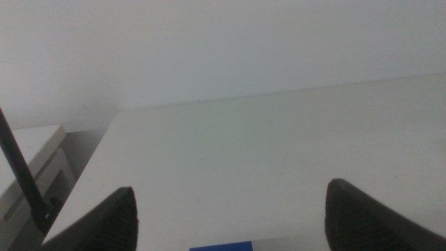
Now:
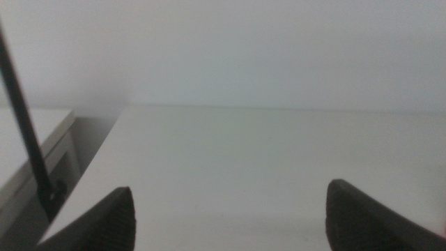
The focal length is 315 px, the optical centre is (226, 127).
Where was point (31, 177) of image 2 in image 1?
[23, 199]
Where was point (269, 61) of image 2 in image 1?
[257, 42]
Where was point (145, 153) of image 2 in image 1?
[139, 155]
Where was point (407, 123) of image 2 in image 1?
[413, 85]
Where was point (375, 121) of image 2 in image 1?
[378, 88]
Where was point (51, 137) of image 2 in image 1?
[40, 155]
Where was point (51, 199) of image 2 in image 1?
[46, 218]
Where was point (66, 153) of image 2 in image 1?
[61, 172]
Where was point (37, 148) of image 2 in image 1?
[22, 165]
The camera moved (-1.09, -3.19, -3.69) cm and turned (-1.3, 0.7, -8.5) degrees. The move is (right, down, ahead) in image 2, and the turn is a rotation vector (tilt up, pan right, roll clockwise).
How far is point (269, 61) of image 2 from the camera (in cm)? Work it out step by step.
Match in image 1: (257, 42)
Lens distortion: small
Without the rotation = (257, 42) rotated by (1.3, -0.7, 8.5) degrees = (266, 40)
Shift in y = 40 - 61 = -21 px
Pixels from centre = 40 - 127 = -87 px
Depth = (focal length · move down - pixels from centre · move ahead) / shift = (315 · (-3.19) - (-87) · (-3.69)) / (-21) = (-1004.85 - 321.03) / (-21) = -1325.88 / (-21) = 63.1 cm
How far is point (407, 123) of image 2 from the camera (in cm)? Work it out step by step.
Match in image 1: (413, 85)
Lens distortion: small
Without the rotation = (413, 85) rotated by (1.3, -0.7, 8.5) degrees = (413, 106)
Shift in y = 106 - 123 = -17 px
Pixels from centre = 106 - 127 = -21 px
Depth = (focal length · move down - pixels from centre · move ahead) / shift = (315 · (-3.19) - (-21) · (-3.69)) / (-17) = (-1004.85 - 77.49) / (-17) = -1082.34 / (-17) = 63.7 cm
